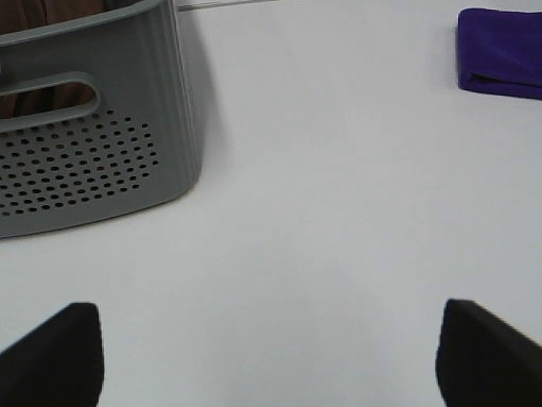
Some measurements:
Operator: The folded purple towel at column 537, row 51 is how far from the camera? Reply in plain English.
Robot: Looking through the camera, the folded purple towel at column 537, row 51 is about 54.8 centimeters away.
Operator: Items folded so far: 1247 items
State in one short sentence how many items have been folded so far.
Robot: So far, 1247 items have been folded.
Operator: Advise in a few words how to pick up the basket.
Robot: Grip it by the handle slot or rim.
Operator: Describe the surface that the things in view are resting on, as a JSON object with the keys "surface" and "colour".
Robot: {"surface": "smooth flat tabletop", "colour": "white"}
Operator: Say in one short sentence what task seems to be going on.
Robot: The gripper seems to be sorting or putting away folded cloths, though it isn't holding anything yet.
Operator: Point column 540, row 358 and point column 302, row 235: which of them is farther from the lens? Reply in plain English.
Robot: Comparing how far point column 540, row 358 and point column 302, row 235 are from the camera, the farther is point column 302, row 235.
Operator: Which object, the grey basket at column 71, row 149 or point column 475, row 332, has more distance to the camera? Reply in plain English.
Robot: Of the grey basket at column 71, row 149 and point column 475, row 332, the one farther from the camera is the grey basket at column 71, row 149.
